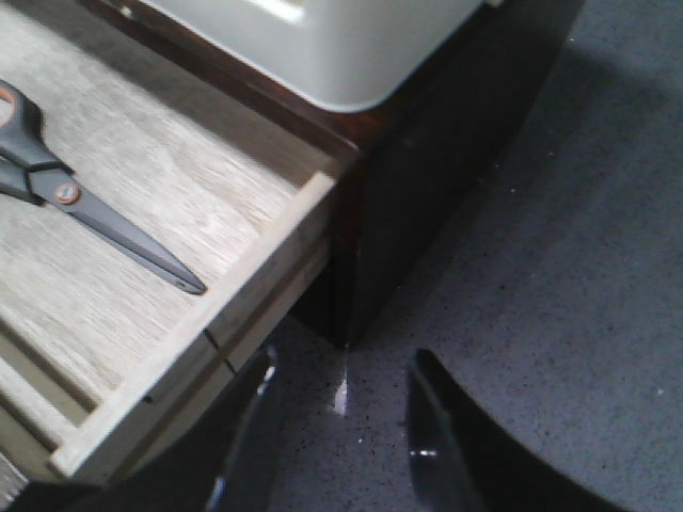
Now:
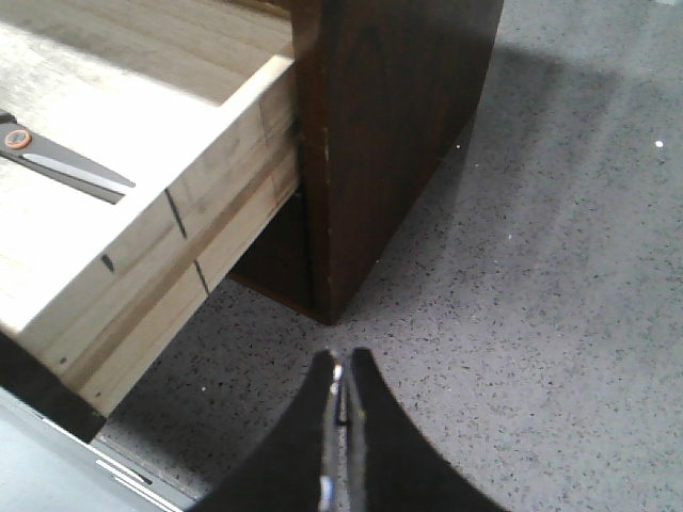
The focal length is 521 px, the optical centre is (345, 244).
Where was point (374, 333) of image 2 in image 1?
[386, 363]
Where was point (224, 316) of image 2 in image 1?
hidden
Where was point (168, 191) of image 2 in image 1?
[206, 330]
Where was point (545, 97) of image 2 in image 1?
[598, 115]
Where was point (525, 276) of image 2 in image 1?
[542, 320]
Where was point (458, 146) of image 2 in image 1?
[497, 166]
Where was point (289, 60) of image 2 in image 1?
[331, 180]
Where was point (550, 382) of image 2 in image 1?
[546, 432]
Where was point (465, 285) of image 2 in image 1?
[481, 323]
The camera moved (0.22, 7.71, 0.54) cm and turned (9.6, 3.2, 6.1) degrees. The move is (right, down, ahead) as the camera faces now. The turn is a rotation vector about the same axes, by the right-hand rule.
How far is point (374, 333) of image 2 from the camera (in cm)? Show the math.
In image 1: (386, 363)
Lens distortion: small
Without the rotation = (386, 363) rotated by (-9.6, -3.2, -6.1) degrees = (376, 455)
Parallax in y = 455 - 333 = 122 px
Pixels from centre = 455 - 244 = 211 px
Depth = (focal length × move down - pixels from centre × move ahead) / parallax = (521 × 7.71 - 211 × 0.54) / 122 = (4016.91 - 113.94) / 122 = 3902.97 / 122 = 32.0 cm
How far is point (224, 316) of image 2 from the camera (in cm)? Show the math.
In image 1: hidden, so can't triangulate
Depth by eye ≈ 32.7 cm
